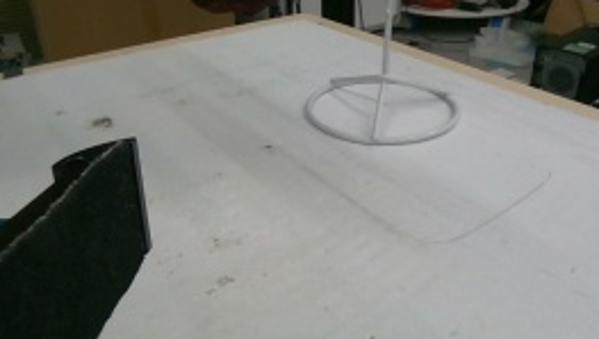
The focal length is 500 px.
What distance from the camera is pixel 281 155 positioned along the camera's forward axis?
382 millimetres

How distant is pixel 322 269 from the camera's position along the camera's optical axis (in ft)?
0.898

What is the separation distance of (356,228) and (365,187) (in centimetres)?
4.6

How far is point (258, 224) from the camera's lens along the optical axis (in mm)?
310

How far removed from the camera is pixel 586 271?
0.261 metres

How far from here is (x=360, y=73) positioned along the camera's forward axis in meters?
0.524

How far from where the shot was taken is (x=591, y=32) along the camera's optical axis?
1.599 metres

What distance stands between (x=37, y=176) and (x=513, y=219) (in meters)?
0.331

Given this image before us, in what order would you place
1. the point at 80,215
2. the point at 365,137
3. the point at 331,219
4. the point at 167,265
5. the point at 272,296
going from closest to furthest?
the point at 80,215
the point at 272,296
the point at 167,265
the point at 331,219
the point at 365,137

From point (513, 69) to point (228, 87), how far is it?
227.6cm

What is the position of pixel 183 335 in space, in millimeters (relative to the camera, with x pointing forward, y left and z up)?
(242, 54, -78)

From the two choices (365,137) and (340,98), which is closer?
(365,137)

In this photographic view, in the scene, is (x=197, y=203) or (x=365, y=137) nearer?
(x=197, y=203)

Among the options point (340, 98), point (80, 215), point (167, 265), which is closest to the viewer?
point (80, 215)

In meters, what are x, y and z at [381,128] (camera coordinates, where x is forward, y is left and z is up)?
(0.417, -0.070, 0.035)

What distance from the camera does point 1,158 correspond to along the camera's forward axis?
0.396m

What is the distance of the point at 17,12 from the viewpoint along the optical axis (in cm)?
267.7

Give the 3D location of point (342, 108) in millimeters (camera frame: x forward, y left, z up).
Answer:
(451, -40, 57)

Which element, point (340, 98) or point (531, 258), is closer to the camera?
point (531, 258)

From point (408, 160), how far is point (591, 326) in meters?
0.169

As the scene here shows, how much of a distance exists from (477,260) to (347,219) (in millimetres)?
80

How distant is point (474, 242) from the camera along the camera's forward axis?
287 mm

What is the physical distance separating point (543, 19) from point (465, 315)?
3156 millimetres
